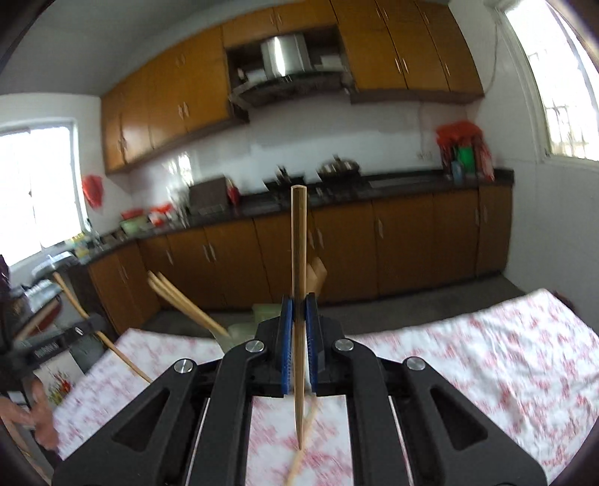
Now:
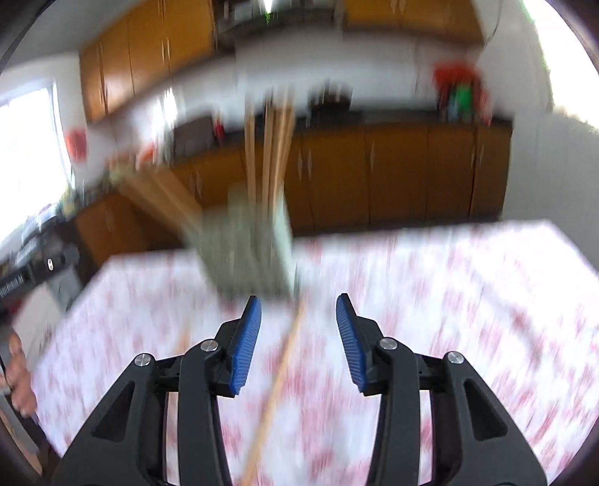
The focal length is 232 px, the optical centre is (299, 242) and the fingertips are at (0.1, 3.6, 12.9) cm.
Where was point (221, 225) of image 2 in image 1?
[247, 330]
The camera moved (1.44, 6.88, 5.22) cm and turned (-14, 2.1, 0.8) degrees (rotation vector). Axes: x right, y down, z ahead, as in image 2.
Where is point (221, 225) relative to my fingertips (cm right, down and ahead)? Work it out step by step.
Match in image 1: (247, 330)
Lens distortion: too large to triangulate
Depth ≈ 23.8 cm
Right of the camera ≈ -8.3 cm
Down from the camera ≈ -1.9 cm
From the fingertips = (right, down, depth) - fingertips = (-8.3, -1.9, 23.8) - (0.1, 3.6, 12.9) = (-8.4, -5.5, 10.9) cm
Between the fingers? no
